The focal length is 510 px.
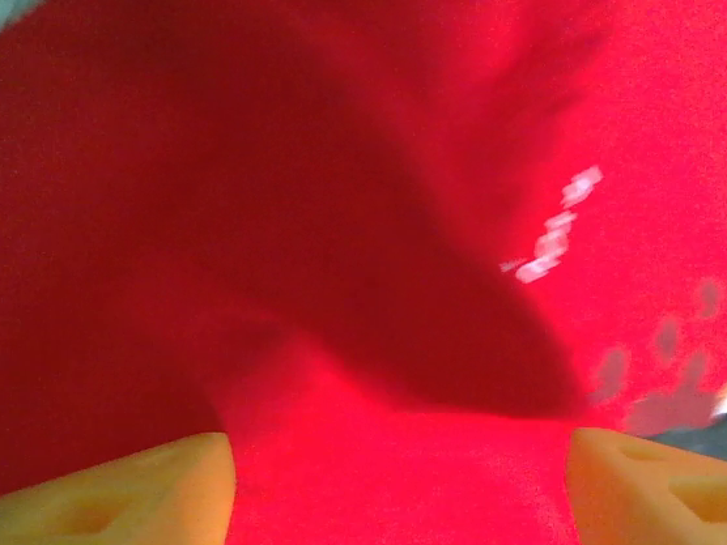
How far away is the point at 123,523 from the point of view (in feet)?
0.214

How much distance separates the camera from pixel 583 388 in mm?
158

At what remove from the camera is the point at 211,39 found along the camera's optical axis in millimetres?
100

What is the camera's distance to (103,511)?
0.075 metres

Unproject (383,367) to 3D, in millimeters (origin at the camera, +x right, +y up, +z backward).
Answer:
(5, -23, -123)

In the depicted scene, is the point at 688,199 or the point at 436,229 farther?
the point at 688,199

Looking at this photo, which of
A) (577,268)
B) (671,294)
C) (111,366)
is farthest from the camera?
(671,294)

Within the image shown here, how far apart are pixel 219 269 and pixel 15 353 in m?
0.037

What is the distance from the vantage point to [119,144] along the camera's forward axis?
9.4 cm

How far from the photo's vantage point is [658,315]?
17.2 centimetres

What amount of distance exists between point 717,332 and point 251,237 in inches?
7.29

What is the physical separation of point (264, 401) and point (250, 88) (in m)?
0.066

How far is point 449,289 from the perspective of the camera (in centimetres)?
13.0

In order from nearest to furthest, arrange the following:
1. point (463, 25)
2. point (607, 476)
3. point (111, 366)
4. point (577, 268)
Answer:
point (607, 476)
point (111, 366)
point (463, 25)
point (577, 268)

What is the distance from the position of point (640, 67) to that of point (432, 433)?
0.133 meters

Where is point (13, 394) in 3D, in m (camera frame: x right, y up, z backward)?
(-0.060, -0.021, -0.091)

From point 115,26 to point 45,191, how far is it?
1.26 inches

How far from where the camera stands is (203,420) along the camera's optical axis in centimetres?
10.5

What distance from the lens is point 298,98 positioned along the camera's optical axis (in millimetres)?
109

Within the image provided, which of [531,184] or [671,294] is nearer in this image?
[531,184]

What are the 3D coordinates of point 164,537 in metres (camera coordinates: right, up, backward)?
(-0.027, -0.036, -0.071)

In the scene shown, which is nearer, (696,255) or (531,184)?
(531,184)

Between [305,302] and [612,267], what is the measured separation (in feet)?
0.342
